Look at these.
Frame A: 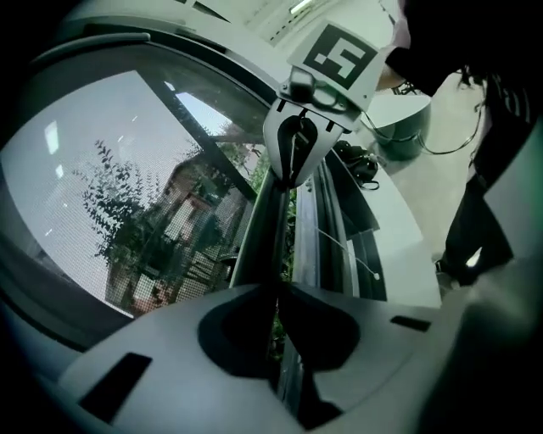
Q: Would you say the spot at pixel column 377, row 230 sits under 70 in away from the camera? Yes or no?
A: Yes
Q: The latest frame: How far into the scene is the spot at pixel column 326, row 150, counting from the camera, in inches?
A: 5.7 in
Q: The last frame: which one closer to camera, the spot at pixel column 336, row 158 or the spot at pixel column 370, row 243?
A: The spot at pixel column 336, row 158
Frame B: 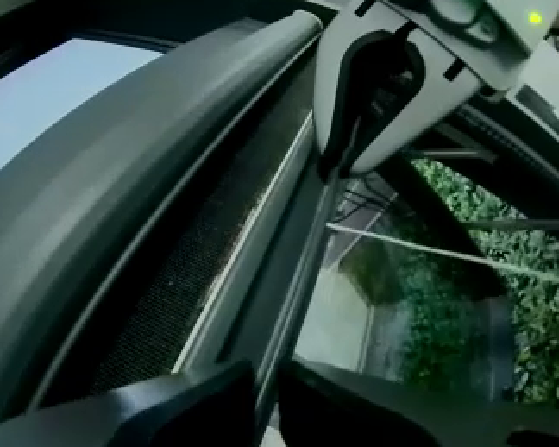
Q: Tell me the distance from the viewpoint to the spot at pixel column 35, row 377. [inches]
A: 2.6 in
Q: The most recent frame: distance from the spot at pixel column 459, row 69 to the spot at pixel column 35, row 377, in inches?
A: 9.7 in
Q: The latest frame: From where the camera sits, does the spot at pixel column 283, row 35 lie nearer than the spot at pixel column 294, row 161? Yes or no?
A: No
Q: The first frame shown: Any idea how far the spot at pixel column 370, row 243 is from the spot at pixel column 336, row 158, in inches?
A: 24.3 in
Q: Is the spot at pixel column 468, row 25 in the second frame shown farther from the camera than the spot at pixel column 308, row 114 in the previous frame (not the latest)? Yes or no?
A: No
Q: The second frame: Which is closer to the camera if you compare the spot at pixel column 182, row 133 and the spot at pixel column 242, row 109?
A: The spot at pixel column 182, row 133
